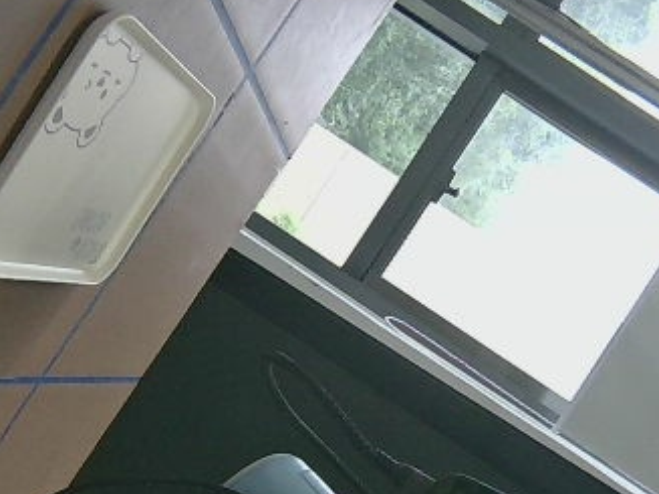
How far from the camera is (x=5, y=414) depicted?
3.183 ft

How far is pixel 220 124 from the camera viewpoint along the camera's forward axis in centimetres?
104.8

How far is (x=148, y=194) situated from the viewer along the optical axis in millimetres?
960

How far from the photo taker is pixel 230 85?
1.005m

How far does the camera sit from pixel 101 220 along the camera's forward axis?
89.9 centimetres

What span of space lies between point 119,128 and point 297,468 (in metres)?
0.369

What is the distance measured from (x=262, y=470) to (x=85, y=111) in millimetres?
324

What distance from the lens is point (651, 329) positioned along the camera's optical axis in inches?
100.62

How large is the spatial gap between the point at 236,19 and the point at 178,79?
0.310ft

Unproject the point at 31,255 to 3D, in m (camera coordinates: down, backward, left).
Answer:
(0.008, -0.798, 0.247)

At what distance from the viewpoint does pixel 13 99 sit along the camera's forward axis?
639 mm

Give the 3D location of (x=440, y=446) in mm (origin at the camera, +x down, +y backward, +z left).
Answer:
(475, -2194, -264)

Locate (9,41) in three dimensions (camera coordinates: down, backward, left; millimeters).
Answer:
(-124, -597, 194)

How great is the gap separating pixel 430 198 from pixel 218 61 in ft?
6.440

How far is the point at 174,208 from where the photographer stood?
1.076 metres

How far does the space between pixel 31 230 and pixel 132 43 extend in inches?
6.71

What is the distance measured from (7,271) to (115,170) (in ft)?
0.481

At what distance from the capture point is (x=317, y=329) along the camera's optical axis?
7.313ft
